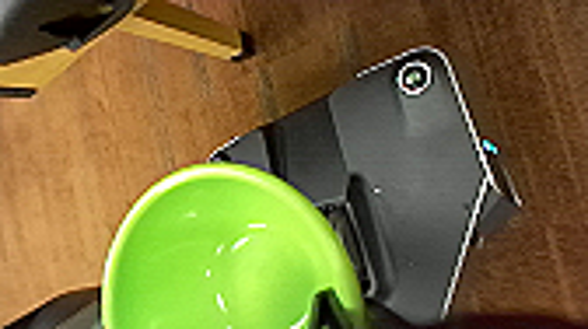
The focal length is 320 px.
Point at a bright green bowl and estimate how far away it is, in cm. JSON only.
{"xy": [222, 257], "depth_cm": 16.8}
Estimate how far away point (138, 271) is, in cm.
15.0
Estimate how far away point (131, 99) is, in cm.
152.5
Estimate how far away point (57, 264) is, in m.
2.226
